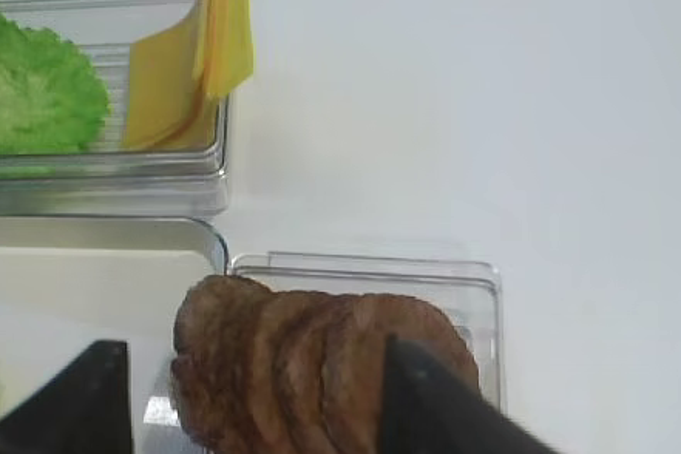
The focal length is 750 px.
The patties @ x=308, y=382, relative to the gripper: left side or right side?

right

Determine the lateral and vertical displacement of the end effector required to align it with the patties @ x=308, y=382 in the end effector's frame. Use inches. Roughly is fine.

right: 1 in and down: 5 in

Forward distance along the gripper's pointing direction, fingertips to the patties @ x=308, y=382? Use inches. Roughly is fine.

7 in

